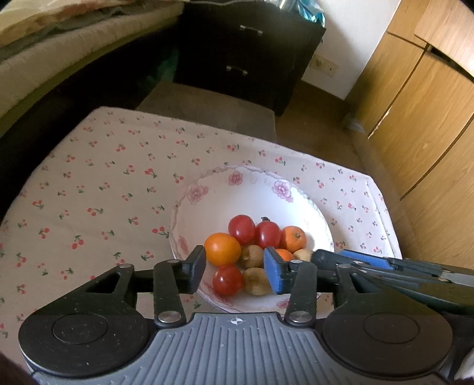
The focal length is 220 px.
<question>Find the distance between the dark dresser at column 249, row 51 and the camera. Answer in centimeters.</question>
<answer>Measured from the camera, the dark dresser at column 249, row 51 is 77.7 cm away.</answer>
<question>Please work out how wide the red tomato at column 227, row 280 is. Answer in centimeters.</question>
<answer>The true width of the red tomato at column 227, row 280 is 2.8 cm.</answer>
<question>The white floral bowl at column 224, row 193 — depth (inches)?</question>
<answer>The white floral bowl at column 224, row 193 is at a depth of 10.7 in.</answer>
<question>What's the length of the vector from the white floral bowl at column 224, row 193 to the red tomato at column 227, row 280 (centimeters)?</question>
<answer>The distance separating the white floral bowl at column 224, row 193 and the red tomato at column 227, row 280 is roughly 11.6 cm.</answer>
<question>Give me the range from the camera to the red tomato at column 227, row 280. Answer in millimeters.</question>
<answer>From where the picture was taken, the red tomato at column 227, row 280 is about 187 mm away.</answer>
